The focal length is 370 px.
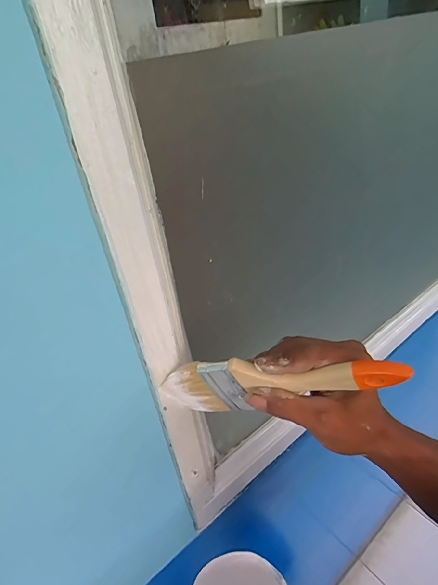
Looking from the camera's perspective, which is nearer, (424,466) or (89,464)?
(424,466)

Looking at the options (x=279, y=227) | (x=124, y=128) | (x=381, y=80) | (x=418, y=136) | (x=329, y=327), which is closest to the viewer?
(x=124, y=128)

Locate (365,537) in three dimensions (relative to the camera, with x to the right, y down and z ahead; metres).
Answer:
(0.554, 0.925, 1.402)

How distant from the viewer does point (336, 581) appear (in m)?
1.35

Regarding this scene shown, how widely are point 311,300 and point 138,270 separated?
0.80 m

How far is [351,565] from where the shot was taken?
1379 mm

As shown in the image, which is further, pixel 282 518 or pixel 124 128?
pixel 282 518

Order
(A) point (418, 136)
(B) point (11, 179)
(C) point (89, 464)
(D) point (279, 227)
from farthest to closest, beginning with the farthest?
(D) point (279, 227), (A) point (418, 136), (C) point (89, 464), (B) point (11, 179)

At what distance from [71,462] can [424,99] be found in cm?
74.8

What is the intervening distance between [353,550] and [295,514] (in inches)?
9.59

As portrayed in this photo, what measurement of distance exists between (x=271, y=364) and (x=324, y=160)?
0.64 metres

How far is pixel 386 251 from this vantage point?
0.89 m

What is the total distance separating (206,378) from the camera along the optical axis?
32.4cm

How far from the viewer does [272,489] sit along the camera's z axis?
4.703 ft

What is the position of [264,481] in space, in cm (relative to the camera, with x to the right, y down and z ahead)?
(17.8, 73.0, 143.6)

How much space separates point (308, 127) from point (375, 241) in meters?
0.32

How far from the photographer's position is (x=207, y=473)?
46.9 cm

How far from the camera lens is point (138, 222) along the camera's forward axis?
0.27m

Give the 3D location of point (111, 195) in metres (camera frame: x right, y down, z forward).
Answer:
(-0.072, -0.065, 0.249)

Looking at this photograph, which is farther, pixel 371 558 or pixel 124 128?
pixel 371 558

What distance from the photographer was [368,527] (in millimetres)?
1412

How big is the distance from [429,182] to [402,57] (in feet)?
0.96

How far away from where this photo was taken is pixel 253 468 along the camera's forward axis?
0.55 meters
